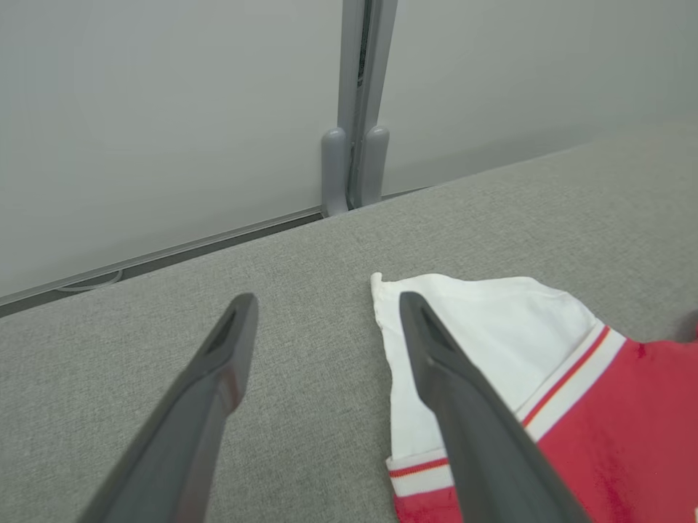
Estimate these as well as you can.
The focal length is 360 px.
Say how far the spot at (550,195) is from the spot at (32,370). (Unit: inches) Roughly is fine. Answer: approximately 17 inches
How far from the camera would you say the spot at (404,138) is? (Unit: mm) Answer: approximately 630 millimetres
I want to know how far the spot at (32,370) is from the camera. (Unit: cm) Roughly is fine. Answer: approximately 21 centimetres
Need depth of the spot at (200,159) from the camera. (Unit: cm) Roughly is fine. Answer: approximately 50 centimetres
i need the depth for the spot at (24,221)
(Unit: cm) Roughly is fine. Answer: approximately 43 centimetres
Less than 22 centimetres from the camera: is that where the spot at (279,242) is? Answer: no
